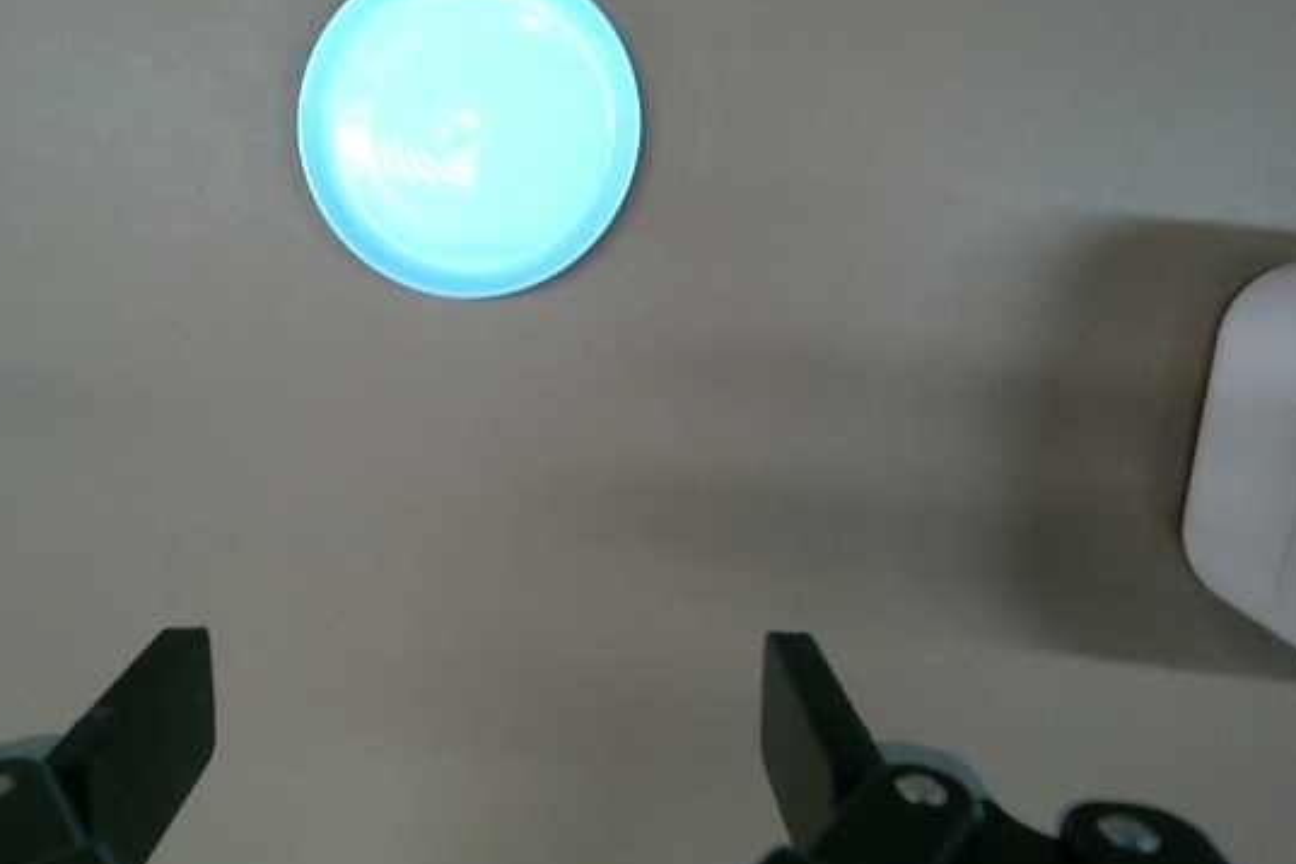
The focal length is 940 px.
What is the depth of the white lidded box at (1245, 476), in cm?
49.6
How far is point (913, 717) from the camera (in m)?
0.55
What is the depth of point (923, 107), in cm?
51.5
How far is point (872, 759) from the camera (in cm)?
11.7
